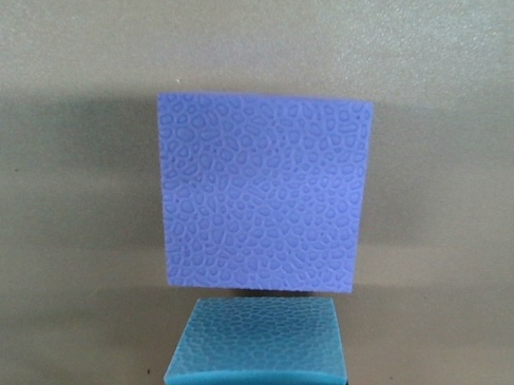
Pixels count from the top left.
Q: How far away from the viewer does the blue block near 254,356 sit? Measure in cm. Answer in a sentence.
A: Along the camera's viewing axis, the blue block near 254,356 is 14.0 cm out.
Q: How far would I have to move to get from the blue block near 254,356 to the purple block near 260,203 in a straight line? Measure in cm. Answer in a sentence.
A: The distance of the blue block near 254,356 from the purple block near 260,203 is about 5.4 cm.
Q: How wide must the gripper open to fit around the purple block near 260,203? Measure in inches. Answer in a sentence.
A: The true width of the purple block near 260,203 is 2.3 in.
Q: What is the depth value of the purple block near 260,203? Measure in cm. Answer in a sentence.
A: The camera sees the purple block near 260,203 at a depth of 11.9 cm.
